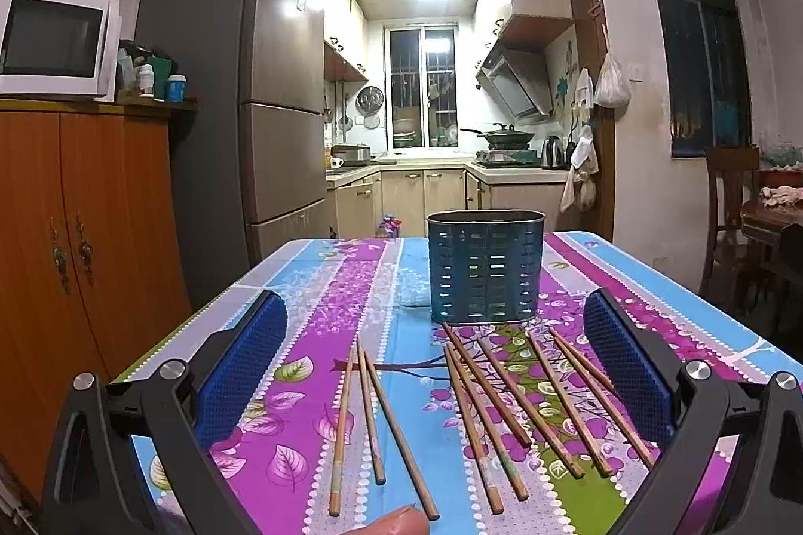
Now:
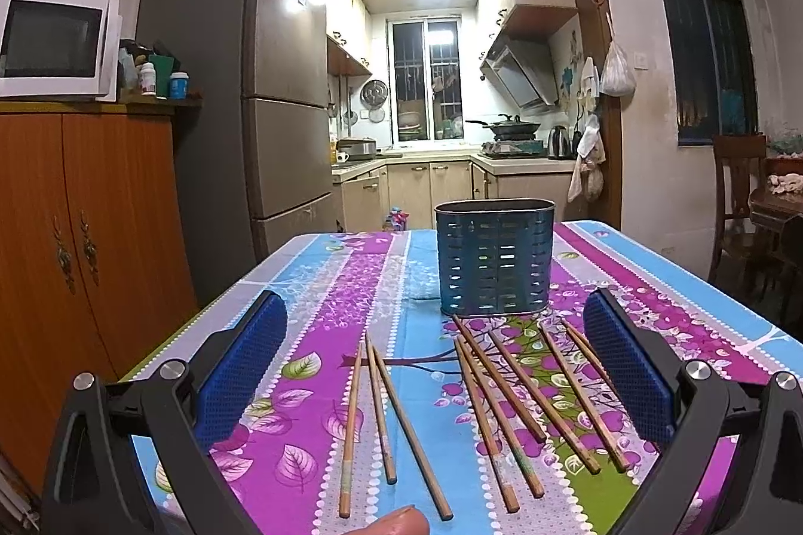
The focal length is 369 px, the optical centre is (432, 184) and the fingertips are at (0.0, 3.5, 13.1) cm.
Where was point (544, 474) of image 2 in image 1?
[528, 478]
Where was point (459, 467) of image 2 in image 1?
[447, 469]
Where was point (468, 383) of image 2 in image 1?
[456, 389]
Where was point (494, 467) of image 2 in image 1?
[480, 470]
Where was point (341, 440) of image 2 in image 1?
[332, 442]
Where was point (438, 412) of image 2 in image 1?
[427, 417]
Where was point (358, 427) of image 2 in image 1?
[348, 430]
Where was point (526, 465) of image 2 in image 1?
[511, 469]
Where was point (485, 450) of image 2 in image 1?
[471, 454]
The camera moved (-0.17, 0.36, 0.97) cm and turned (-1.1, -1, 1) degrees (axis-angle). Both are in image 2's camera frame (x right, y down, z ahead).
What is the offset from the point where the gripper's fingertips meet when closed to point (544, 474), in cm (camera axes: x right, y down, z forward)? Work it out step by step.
In image 1: (528, 478)
Lens distortion: too large to triangulate
Depth ≈ 19.1 cm
Right of the camera ≈ 7.9 cm
Down from the camera ≈ 20.6 cm
Offset = (right, down, depth) - fingertips = (7.9, 20.6, 19.1) - (0.0, 3.5, 13.1) = (7.9, 17.1, 6.0) cm
Between the fingers? no
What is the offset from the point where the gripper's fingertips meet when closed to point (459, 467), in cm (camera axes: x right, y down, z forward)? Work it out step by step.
In image 1: (447, 469)
Lens distortion: too large to triangulate
Depth ≈ 21.0 cm
Right of the camera ≈ 2.0 cm
Down from the camera ≈ 20.7 cm
Offset = (right, down, depth) - fingertips = (2.0, 20.7, 21.0) - (0.0, 3.5, 13.1) = (2.0, 17.2, 7.9) cm
Between the fingers? no
